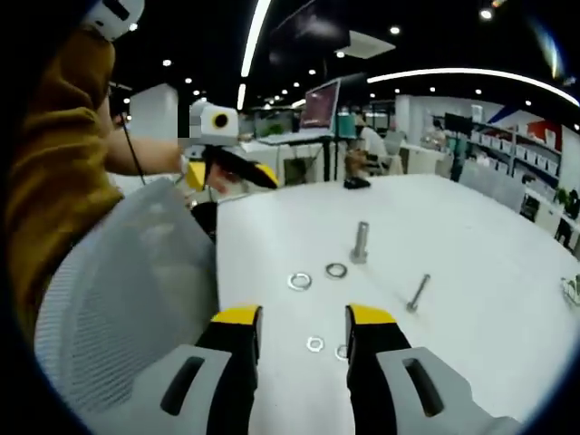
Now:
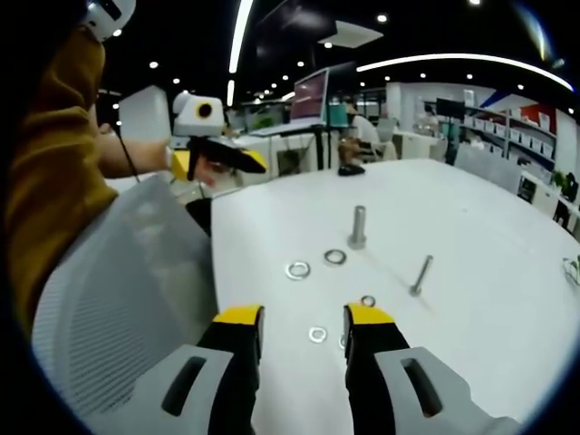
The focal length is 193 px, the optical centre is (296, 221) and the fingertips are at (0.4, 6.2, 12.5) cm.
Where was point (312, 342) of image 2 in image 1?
[310, 351]
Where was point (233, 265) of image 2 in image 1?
[236, 272]
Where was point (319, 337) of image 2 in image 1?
[316, 347]
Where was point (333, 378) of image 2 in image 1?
[330, 386]
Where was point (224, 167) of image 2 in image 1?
[236, 177]
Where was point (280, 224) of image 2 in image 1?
[284, 234]
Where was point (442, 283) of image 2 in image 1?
[440, 299]
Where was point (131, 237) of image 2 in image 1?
[136, 240]
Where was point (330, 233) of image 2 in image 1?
[332, 246]
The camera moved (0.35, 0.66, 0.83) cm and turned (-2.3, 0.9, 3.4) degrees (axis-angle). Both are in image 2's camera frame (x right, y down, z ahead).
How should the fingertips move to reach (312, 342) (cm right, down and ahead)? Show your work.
In image 1: (310, 351)
Lens distortion: too large to triangulate
Estimated depth: about 16.9 cm
Right of the camera: about 1.7 cm
Down from the camera: about 12.3 cm
Offset = (right, down, depth) - fingertips = (1.7, 12.3, 16.9) - (0.4, 6.2, 12.5) = (1.3, 6.1, 4.4) cm
Would closing now pinch that exact spot? no
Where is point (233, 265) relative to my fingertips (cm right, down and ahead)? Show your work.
In image 1: (236, 272)
Lens distortion: small
Without the rotation = (236, 272) rotated by (2.3, -0.9, -3.4) degrees = (236, 268)
Parallax in x = 236 - 233 = 3 px, too small to triangulate
Estimated depth: about 28.3 cm
Right of the camera: about -9.7 cm
Down from the camera: about 6.7 cm
Offset = (right, down, depth) - fingertips = (-9.7, 6.7, 28.3) - (0.4, 6.2, 12.5) = (-10.1, 0.5, 15.8) cm
Would closing now pinch that exact spot? no
